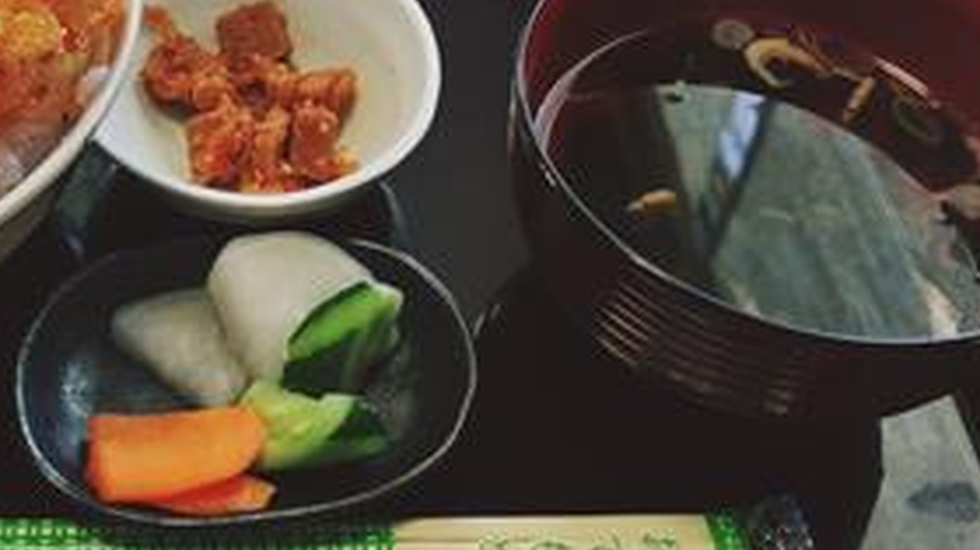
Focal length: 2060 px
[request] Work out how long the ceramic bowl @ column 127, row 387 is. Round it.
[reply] Around 4 inches long.
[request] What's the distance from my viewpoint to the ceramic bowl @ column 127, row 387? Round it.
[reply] 18 inches from the camera.
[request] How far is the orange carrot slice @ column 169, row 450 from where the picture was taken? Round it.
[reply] Around 17 inches.
